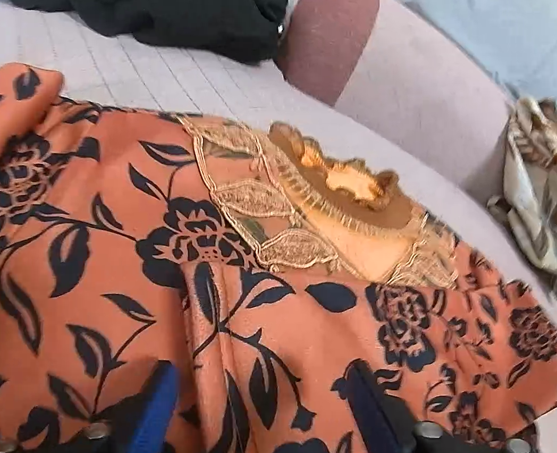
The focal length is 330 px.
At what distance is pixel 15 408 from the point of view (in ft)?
0.254

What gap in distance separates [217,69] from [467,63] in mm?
441

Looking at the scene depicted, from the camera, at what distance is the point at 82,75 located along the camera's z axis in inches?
8.37

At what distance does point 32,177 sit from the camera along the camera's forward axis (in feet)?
0.450

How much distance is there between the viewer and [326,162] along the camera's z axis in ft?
0.896

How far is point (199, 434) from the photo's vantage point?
0.108 m

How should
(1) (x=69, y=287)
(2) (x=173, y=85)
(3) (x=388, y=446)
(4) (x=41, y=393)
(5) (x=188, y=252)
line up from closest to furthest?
(3) (x=388, y=446)
(4) (x=41, y=393)
(1) (x=69, y=287)
(5) (x=188, y=252)
(2) (x=173, y=85)

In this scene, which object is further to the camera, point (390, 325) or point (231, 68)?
point (231, 68)

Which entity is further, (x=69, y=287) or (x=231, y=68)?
(x=231, y=68)

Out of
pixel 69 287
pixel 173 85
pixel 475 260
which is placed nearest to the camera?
pixel 69 287

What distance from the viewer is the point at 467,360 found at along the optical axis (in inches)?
7.92

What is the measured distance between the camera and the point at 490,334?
0.246 m

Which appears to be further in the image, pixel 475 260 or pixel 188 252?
pixel 475 260

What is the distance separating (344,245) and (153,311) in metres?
0.130

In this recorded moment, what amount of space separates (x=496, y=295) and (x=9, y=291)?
385mm

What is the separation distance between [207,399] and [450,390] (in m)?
0.158

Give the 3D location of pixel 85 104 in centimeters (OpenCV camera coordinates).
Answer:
(-12.8, -8.9, 18.7)

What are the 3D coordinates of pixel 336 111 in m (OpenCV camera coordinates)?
(0.085, -0.169, 0.454)

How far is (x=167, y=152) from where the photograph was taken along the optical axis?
0.625 feet

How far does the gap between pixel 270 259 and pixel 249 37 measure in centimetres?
28.3

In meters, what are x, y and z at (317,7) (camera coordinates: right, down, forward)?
(0.059, -0.316, 0.393)

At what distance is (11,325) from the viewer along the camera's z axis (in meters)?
0.095

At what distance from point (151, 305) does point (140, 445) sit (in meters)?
0.077
